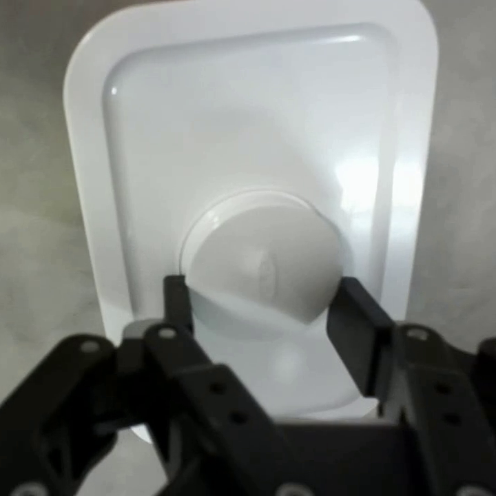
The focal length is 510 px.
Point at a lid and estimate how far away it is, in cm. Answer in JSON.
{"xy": [250, 104], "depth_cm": 15.3}
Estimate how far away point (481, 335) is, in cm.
40.8
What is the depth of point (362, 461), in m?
0.086
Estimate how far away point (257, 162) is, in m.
0.161
